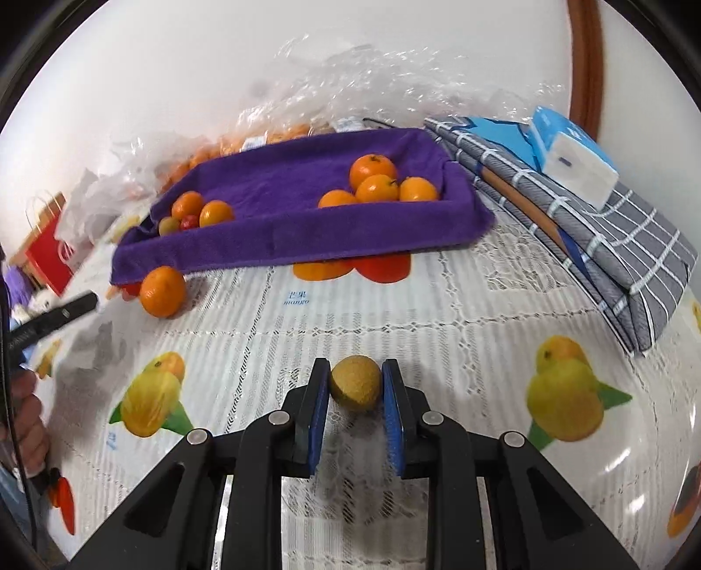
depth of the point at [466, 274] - 167 millimeters
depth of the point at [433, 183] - 210 millimeters
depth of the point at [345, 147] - 302 millimeters
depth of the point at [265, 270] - 191 millimeters
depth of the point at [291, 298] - 171 millimeters
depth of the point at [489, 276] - 163 millimeters
